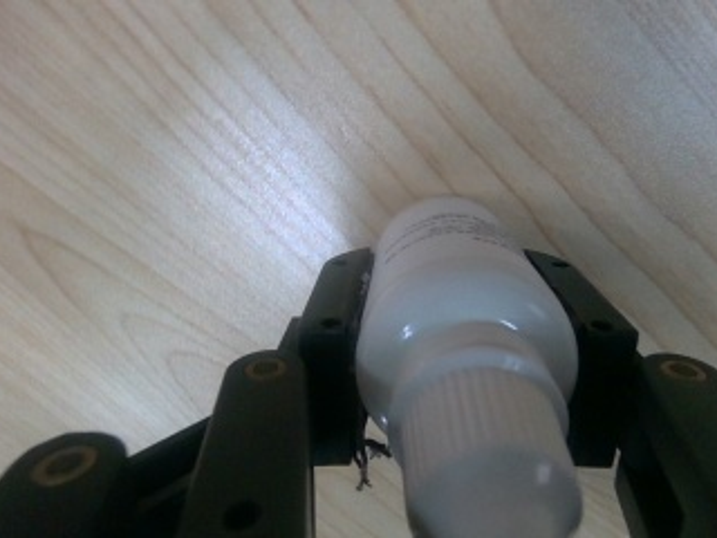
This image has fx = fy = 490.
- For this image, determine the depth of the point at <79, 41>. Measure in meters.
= 0.108
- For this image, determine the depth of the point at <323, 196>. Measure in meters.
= 0.111
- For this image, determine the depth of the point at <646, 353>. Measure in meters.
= 0.113
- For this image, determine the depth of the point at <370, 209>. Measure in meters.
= 0.111
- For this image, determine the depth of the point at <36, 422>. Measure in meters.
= 0.147
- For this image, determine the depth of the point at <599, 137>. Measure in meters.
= 0.098
